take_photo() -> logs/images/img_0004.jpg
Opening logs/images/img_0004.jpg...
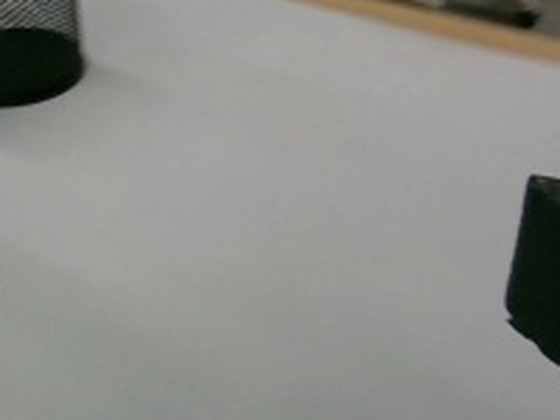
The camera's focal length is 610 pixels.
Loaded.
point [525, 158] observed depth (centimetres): 30.6
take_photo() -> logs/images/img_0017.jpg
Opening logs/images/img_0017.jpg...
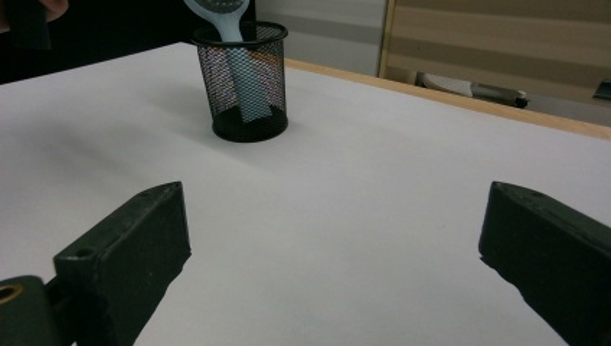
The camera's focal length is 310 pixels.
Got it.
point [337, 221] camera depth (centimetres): 22.8
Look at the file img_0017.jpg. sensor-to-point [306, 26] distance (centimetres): 157.5
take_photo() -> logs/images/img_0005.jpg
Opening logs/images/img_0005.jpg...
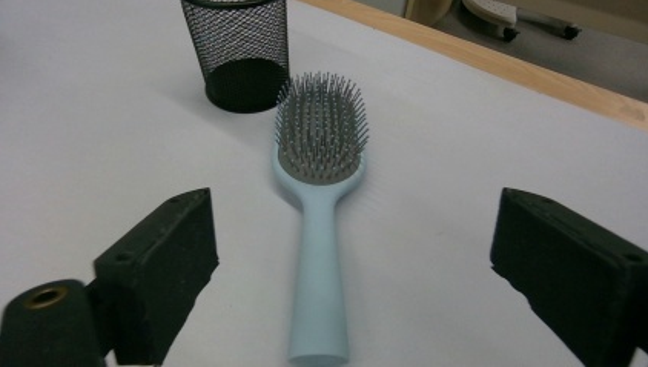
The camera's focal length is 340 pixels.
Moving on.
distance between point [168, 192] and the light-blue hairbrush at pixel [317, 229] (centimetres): 11.6
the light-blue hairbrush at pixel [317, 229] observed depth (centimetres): 21.2
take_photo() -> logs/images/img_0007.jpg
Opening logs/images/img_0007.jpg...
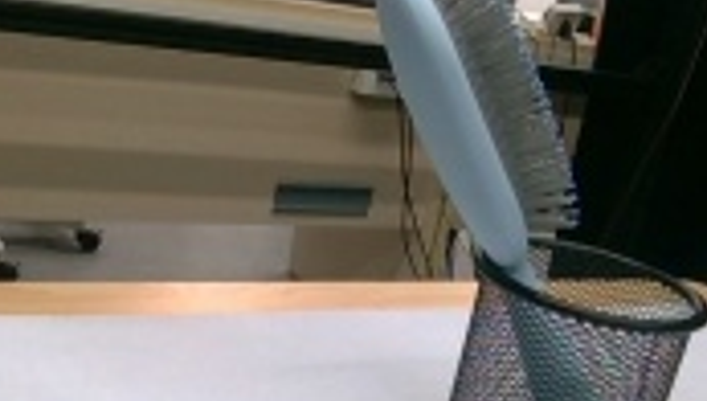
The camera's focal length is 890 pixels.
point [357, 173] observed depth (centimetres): 174.7
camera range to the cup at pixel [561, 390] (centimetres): 32.7
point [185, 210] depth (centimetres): 162.4
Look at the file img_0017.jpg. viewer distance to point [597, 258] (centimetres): 6.1
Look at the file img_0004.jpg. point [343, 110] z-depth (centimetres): 32.3
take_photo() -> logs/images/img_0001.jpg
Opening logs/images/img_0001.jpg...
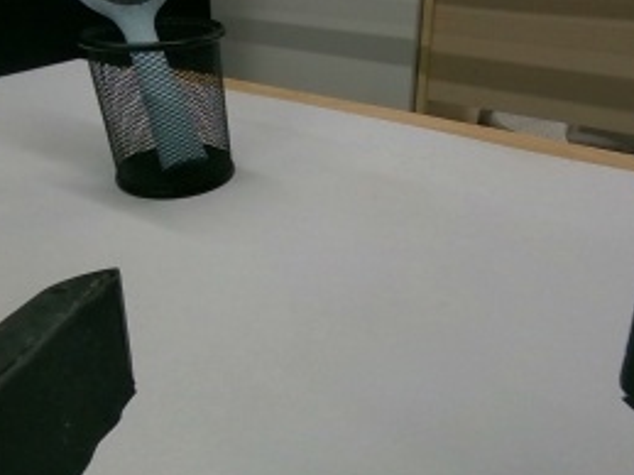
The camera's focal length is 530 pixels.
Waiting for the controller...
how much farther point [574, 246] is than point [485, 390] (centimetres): 9.2
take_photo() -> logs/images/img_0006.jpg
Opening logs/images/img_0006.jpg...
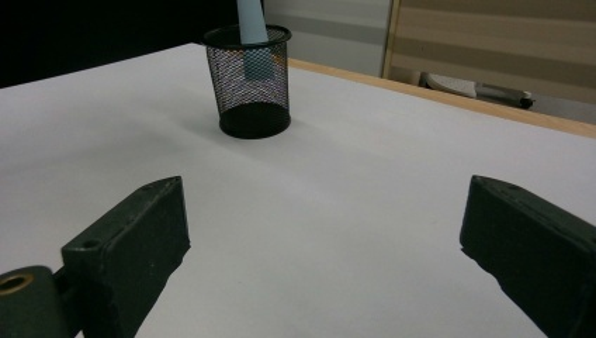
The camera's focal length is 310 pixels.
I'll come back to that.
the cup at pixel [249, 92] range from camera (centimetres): 30.2
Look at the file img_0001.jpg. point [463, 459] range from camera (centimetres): 18.1
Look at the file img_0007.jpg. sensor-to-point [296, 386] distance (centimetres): 42.8
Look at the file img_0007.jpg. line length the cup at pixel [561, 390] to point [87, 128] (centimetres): 128.2
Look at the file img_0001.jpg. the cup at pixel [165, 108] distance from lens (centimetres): 32.8
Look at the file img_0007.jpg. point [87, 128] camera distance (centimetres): 148.1
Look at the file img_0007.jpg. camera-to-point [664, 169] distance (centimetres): 159.0
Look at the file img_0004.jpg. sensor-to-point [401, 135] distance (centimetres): 31.0
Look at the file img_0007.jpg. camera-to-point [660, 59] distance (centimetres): 158.8
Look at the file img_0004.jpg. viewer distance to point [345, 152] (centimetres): 29.3
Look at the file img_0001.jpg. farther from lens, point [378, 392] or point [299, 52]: point [299, 52]
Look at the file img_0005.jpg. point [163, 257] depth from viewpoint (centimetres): 6.9
